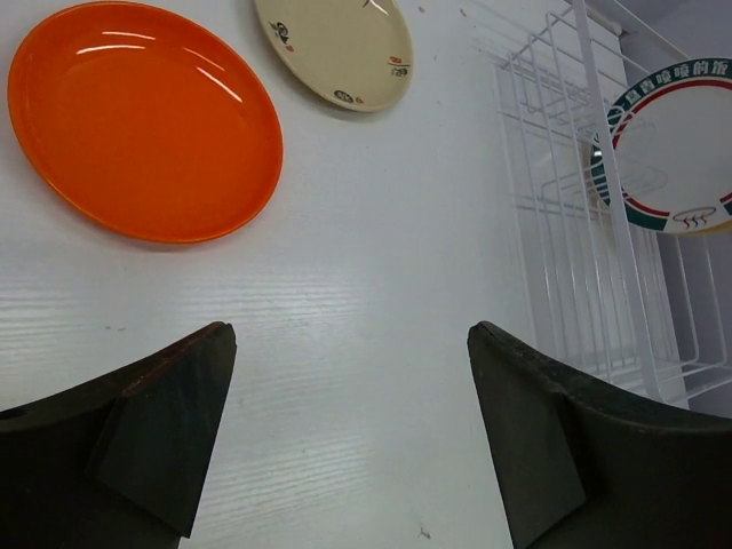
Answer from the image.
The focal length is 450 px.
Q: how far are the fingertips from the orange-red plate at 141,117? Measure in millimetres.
roughly 212 mm
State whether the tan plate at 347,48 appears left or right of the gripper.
From what I can see, left.
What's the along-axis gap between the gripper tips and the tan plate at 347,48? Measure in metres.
0.309 m in the pointing direction.
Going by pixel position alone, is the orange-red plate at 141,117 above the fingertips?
Yes.
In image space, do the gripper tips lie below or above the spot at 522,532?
In the picture, the gripper tips are above the spot at 522,532.
